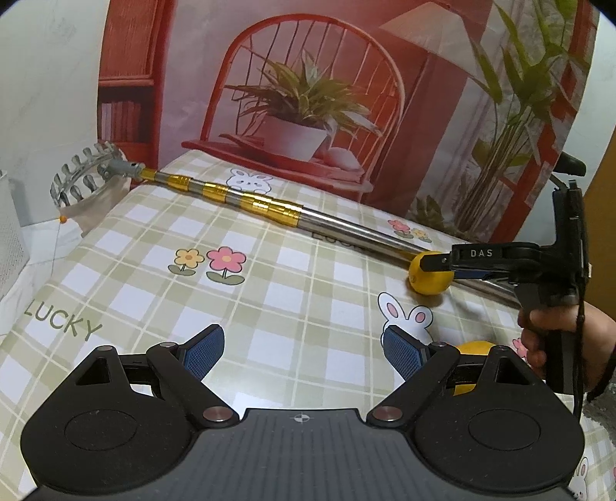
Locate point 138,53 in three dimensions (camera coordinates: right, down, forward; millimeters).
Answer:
(-368, -464, 441)

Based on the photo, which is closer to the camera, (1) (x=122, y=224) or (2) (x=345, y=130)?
(1) (x=122, y=224)

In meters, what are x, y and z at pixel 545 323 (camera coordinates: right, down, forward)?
(0.215, 0.055, 0.183)

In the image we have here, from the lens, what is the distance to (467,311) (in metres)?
0.34

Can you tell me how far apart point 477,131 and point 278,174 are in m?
0.50

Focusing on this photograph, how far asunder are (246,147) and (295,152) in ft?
0.37

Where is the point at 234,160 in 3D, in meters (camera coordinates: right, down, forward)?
(-0.160, -0.234, 0.636)

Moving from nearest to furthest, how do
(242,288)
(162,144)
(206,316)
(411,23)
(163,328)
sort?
(163,328) → (206,316) → (242,288) → (411,23) → (162,144)

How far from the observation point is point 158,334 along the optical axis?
21.0 centimetres

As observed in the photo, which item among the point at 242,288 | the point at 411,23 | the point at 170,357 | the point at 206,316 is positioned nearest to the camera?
the point at 170,357

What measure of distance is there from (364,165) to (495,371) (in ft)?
2.06

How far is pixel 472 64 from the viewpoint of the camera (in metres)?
0.44

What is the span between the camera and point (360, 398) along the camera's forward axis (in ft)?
0.71

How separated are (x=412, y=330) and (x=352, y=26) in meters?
0.56

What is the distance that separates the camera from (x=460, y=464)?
3.9cm

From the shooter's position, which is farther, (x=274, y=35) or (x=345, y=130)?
(x=345, y=130)

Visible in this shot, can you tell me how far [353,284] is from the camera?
32.1 centimetres

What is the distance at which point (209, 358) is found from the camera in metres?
0.12

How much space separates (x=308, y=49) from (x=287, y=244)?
42.5 centimetres

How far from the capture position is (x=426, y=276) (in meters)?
0.31

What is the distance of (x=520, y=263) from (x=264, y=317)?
233 mm

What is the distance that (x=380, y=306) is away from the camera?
30.7 cm
